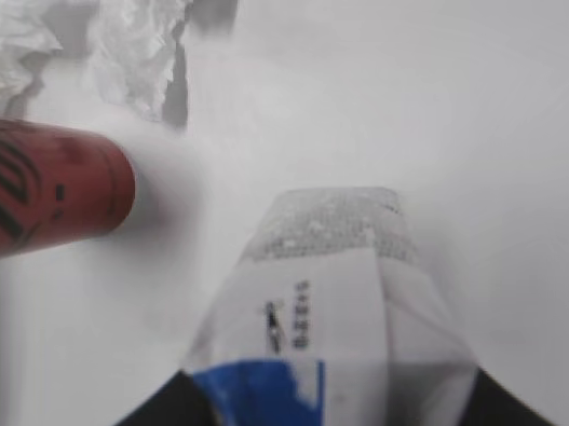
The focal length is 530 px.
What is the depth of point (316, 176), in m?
0.28
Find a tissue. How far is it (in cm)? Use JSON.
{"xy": [131, 62], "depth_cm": 25.5}
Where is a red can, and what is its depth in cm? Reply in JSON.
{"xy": [58, 182], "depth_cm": 20.8}
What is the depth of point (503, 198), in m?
0.28
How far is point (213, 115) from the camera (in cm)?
27.6
